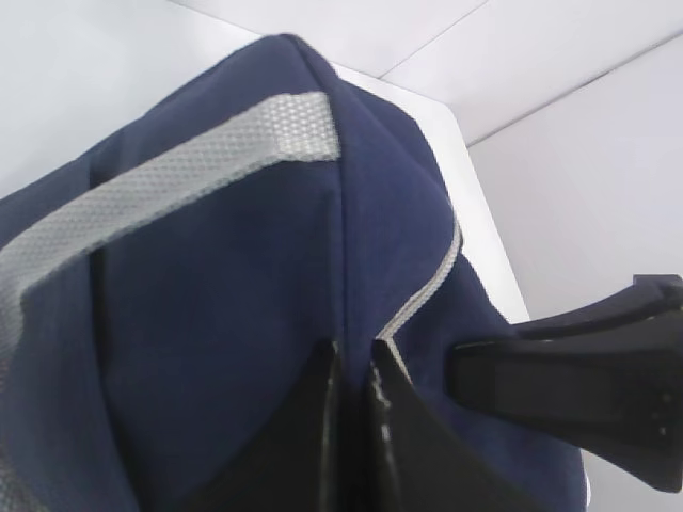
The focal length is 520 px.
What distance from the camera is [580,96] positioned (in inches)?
33.56

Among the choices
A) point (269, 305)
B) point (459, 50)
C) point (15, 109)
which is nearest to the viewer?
point (269, 305)

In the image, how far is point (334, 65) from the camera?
60.7 centimetres

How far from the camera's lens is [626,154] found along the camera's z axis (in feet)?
2.610

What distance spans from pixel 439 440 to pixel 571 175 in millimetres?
859

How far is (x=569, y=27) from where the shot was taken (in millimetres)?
680

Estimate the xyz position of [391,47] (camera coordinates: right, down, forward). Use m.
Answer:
(0.058, -0.222, 0.612)

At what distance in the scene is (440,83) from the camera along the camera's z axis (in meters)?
0.728

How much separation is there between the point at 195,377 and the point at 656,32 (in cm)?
87.0

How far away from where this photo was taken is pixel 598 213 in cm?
81.3

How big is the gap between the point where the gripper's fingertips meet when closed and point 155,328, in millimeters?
46

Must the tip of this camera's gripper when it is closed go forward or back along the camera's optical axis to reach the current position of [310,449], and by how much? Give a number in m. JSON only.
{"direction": "back", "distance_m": 0.046}

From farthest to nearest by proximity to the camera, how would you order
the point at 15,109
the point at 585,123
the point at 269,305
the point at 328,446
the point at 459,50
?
1. the point at 585,123
2. the point at 459,50
3. the point at 15,109
4. the point at 269,305
5. the point at 328,446

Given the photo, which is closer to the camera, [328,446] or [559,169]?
[328,446]

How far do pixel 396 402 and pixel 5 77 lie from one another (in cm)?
33.7

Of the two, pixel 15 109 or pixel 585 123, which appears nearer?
pixel 15 109

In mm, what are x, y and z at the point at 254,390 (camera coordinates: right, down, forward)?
(-19, 33, 115)

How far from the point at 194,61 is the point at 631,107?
0.664 metres

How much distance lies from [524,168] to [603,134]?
13.0 centimetres

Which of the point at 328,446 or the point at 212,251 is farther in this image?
the point at 212,251

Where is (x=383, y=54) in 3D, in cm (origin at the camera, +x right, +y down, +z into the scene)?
(5.0, -21.7, 62.2)

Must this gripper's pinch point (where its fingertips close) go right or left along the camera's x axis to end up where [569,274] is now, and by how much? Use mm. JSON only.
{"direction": "right", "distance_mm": 355}

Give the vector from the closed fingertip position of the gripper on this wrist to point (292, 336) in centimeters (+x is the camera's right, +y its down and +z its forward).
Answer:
(-1.3, -1.1, -0.7)

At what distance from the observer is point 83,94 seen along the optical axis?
0.354 metres

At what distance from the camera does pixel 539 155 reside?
2.915 feet

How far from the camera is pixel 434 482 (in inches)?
2.61

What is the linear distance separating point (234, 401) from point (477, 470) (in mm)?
63
